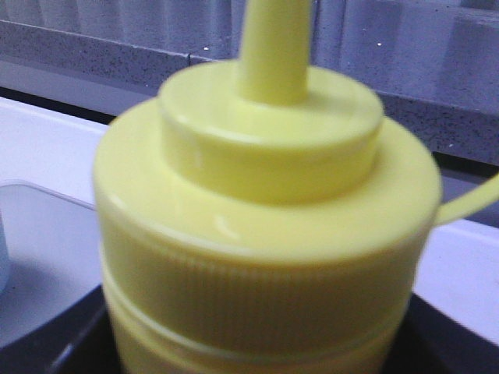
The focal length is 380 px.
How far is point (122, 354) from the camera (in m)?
0.077
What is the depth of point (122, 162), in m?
0.067
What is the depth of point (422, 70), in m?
0.360
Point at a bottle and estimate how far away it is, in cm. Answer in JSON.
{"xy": [269, 210], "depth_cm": 5.8}
